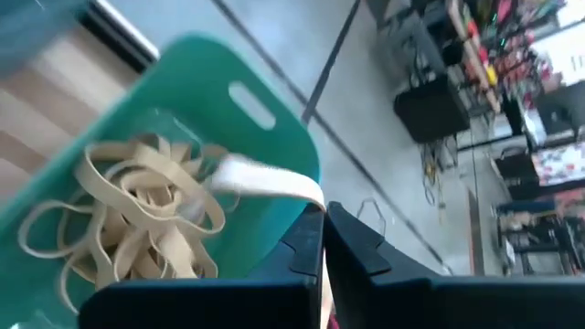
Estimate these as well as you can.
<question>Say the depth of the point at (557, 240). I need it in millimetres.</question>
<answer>4377 millimetres</answer>
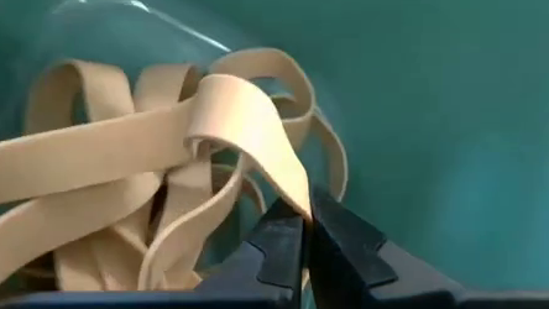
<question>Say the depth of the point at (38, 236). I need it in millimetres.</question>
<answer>101 millimetres</answer>
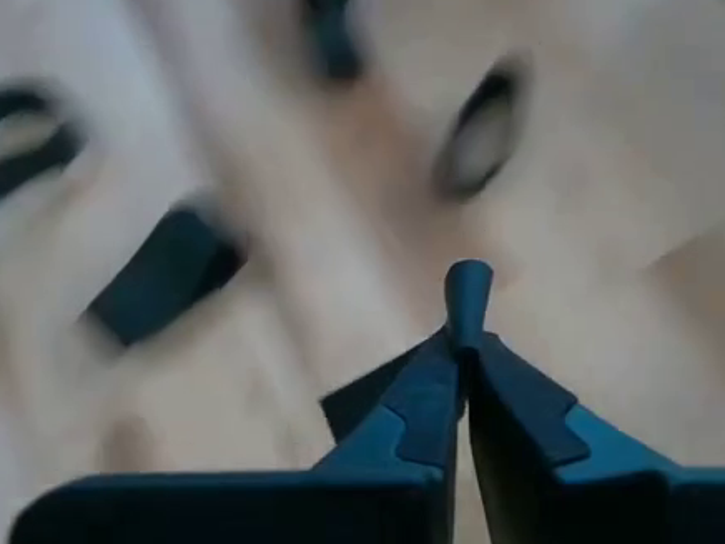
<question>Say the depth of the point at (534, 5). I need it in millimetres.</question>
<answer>229 millimetres</answer>
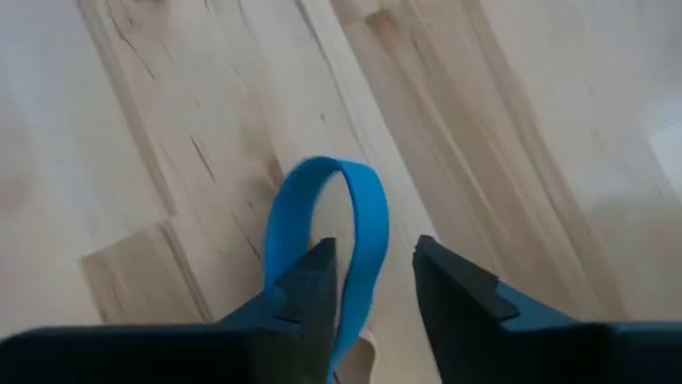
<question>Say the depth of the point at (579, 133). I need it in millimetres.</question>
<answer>131 millimetres</answer>
